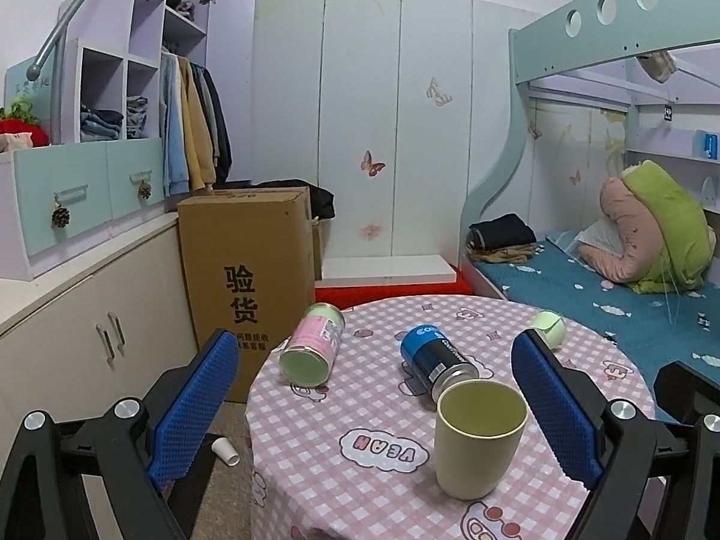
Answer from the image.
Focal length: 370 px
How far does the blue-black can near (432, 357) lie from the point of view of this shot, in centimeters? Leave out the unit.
43.3
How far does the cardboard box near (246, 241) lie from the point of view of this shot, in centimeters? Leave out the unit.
118.5
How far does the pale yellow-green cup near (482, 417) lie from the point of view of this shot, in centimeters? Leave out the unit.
30.7
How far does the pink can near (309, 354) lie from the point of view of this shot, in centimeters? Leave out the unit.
44.5
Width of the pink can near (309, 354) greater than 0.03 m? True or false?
true
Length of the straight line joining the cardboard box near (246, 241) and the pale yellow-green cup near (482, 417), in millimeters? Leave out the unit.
1036
